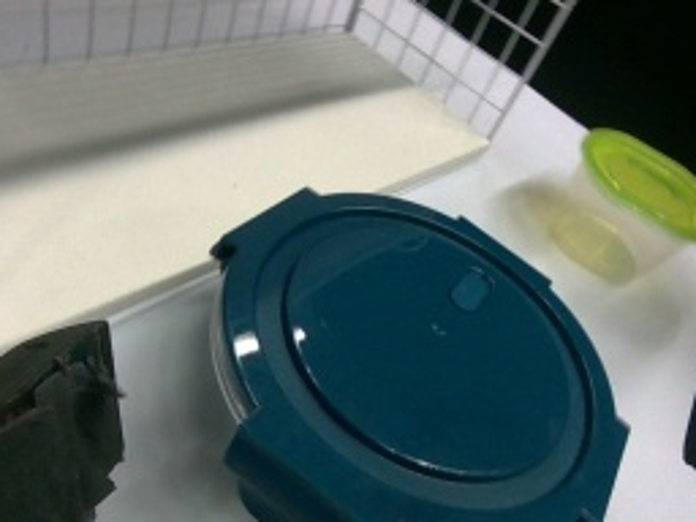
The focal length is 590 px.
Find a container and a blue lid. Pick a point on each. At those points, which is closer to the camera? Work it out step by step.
Container: at (642, 210), depth: about 35.0 cm
Blue lid: at (430, 439), depth: about 17.4 cm
Comparison: 17.4 < 35.0
Closer: blue lid
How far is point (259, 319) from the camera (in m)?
0.18
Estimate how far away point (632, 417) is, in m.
0.32
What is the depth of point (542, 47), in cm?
39.9
